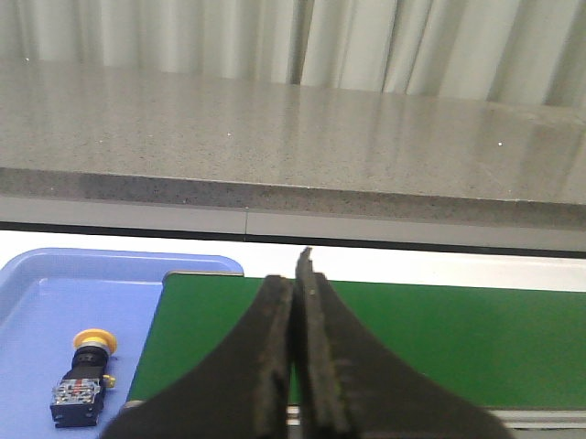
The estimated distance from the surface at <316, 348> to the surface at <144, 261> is forty-nine centimetres.
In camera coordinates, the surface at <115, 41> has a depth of one hundred fourteen centimetres.
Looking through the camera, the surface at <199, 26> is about one hundred fifteen centimetres away.
